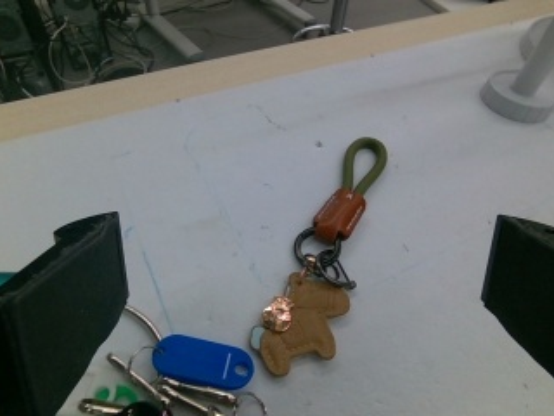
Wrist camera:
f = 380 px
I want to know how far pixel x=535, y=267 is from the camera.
About 0.078 m
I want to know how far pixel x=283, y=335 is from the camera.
About 0.187 m
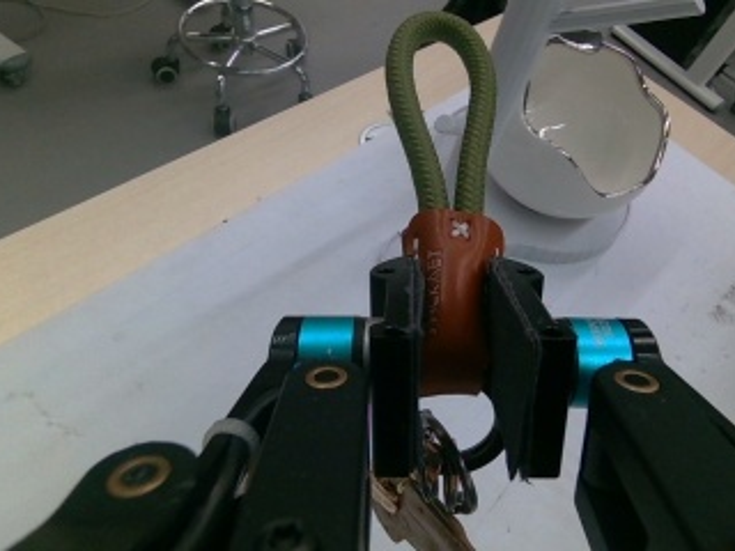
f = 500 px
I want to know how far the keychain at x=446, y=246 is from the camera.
About 0.104 m
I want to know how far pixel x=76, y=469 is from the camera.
About 0.251 m
